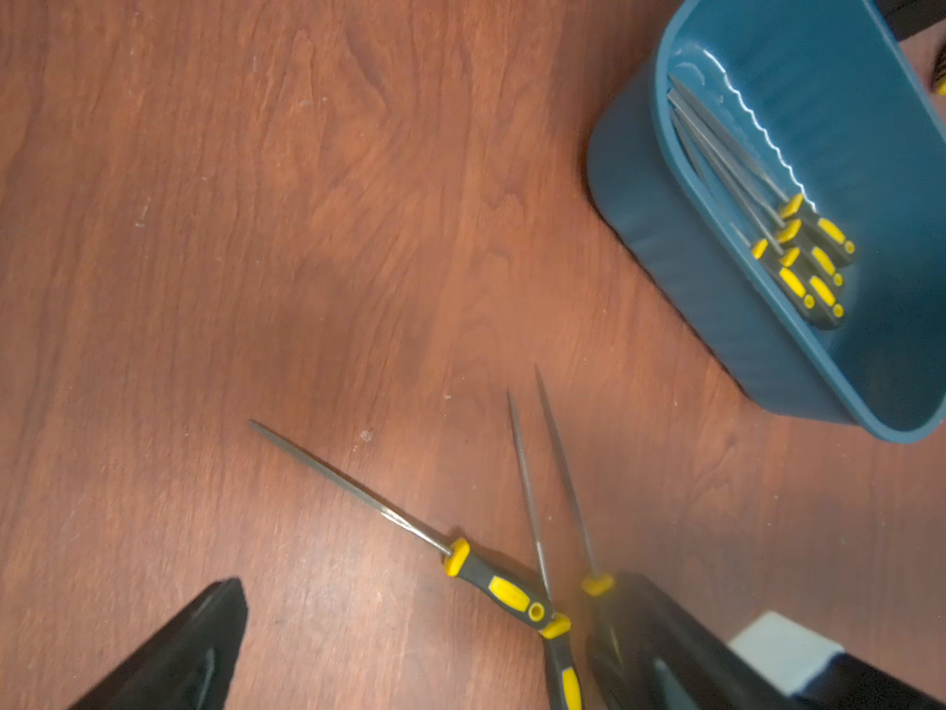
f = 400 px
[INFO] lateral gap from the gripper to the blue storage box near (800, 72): Right by 22.4 cm.
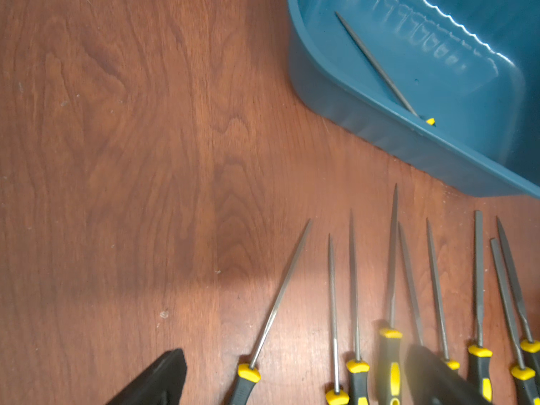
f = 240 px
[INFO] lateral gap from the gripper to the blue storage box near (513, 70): Right by 20.6 cm.
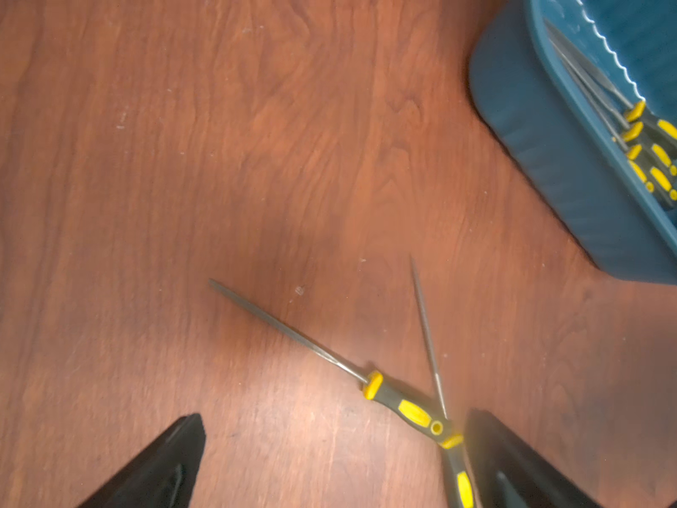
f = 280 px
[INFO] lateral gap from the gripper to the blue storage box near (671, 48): Right by 26.4 cm.
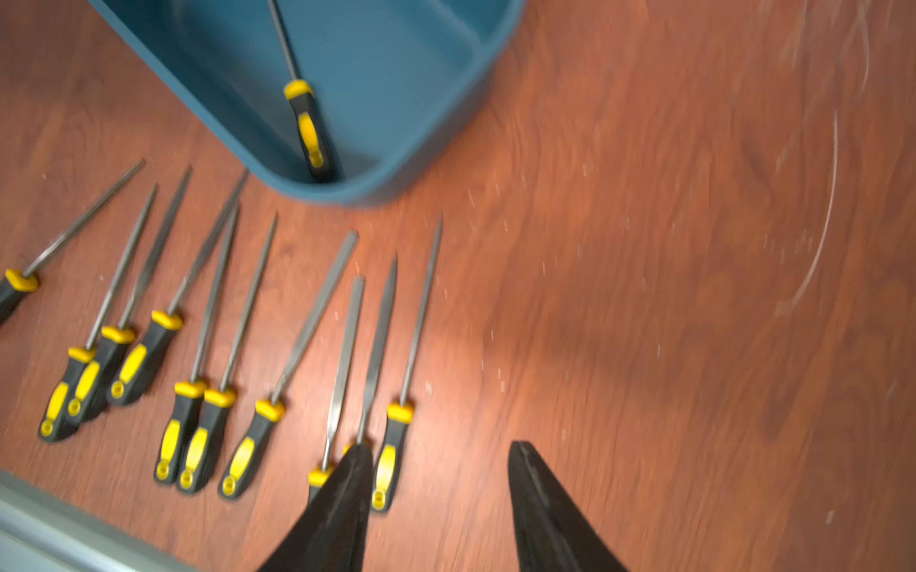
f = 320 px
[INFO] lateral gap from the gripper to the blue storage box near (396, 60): Left by 3.6 cm.
